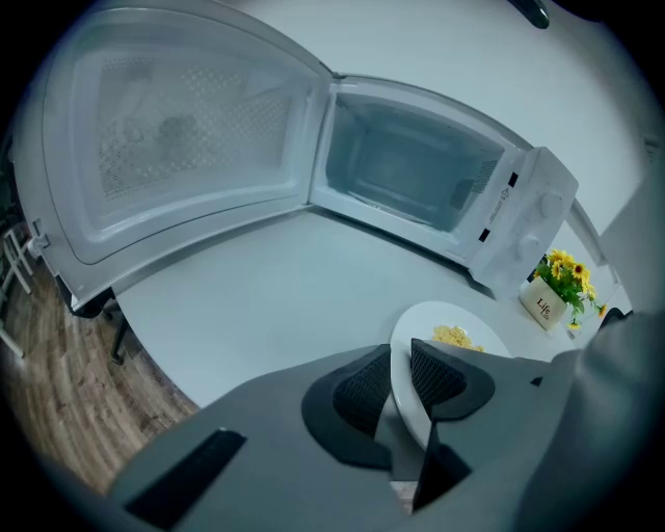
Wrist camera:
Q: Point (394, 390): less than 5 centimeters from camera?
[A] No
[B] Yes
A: A
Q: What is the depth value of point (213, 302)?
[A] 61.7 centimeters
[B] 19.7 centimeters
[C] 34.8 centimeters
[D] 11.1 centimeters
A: D
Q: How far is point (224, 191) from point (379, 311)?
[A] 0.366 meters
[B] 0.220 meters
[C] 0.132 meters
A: B
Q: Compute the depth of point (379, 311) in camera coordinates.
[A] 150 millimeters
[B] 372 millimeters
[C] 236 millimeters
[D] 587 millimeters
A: A
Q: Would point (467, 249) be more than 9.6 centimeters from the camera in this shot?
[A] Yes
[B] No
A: A
